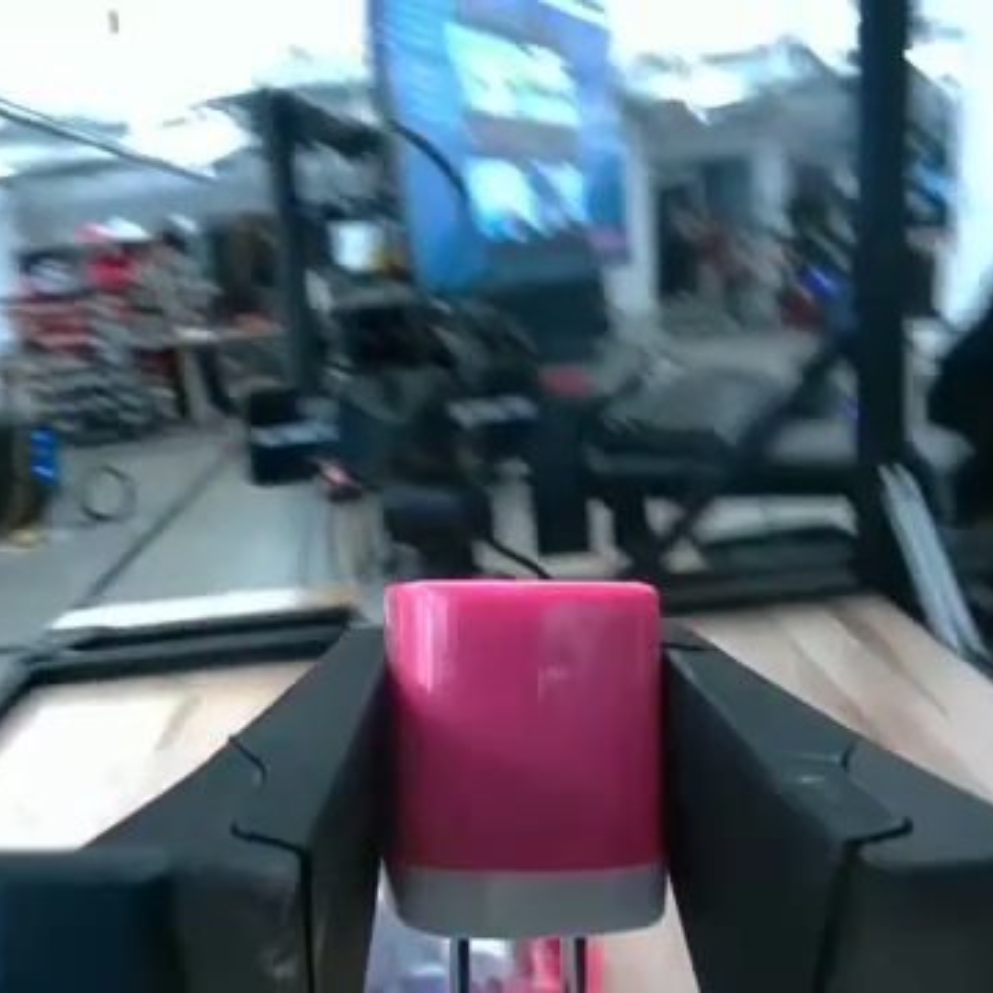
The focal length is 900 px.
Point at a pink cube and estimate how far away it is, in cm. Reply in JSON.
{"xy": [522, 724], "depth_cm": 8.7}
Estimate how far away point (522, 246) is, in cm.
125.2
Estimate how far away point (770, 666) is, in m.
0.652
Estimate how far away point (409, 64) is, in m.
1.008
